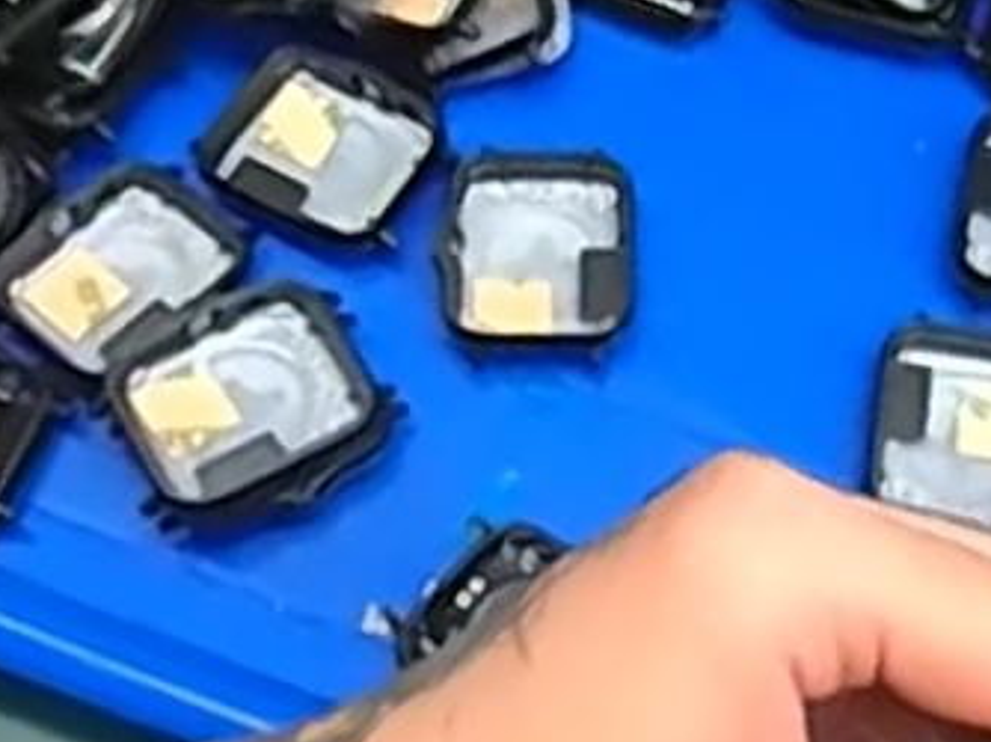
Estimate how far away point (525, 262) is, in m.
0.372
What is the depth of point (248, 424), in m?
0.346
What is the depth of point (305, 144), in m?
0.378
